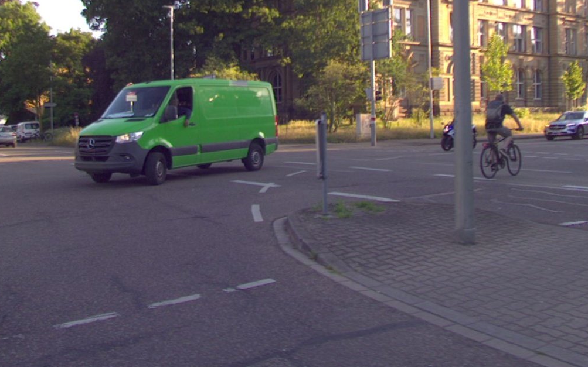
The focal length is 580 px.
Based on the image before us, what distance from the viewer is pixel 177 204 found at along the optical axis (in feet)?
31.8

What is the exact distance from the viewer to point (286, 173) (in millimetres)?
14793

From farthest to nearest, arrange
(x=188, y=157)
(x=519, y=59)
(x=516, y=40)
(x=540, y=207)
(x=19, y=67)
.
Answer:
(x=516, y=40) > (x=519, y=59) > (x=19, y=67) > (x=188, y=157) > (x=540, y=207)

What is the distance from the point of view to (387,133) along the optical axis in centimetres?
3546

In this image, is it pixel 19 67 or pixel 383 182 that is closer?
pixel 383 182

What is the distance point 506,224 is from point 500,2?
58.5 metres

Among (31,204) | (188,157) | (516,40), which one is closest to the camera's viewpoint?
(31,204)

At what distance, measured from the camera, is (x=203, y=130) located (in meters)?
13.5

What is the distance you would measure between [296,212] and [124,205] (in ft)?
11.2

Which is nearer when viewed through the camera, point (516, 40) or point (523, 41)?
point (523, 41)

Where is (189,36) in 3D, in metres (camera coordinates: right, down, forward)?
(-8.48, -11.52, 45.78)

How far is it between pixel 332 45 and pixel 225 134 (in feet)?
80.5

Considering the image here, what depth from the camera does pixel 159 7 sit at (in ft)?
141

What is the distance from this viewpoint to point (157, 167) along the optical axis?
12.3 meters

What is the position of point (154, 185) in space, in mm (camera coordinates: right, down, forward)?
(-2973, 55, 12293)

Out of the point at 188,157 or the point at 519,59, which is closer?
the point at 188,157

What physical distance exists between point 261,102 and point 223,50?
94.2 ft

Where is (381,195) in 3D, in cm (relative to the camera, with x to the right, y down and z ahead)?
(148, 18, 1029)

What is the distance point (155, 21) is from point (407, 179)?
35.0 m

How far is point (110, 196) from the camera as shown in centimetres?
1094

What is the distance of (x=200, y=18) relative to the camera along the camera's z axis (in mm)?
46118

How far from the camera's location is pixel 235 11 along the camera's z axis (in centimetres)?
4729

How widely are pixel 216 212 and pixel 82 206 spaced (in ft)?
8.34
